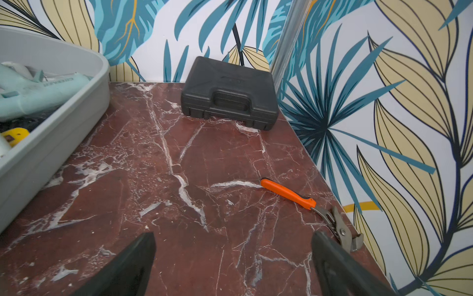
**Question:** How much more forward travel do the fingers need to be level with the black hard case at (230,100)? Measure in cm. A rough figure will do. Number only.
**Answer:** 34

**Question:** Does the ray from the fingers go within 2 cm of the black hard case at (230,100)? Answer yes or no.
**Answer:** yes

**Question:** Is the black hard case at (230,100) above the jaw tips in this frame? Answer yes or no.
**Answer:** yes

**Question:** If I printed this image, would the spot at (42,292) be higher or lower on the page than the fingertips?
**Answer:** lower

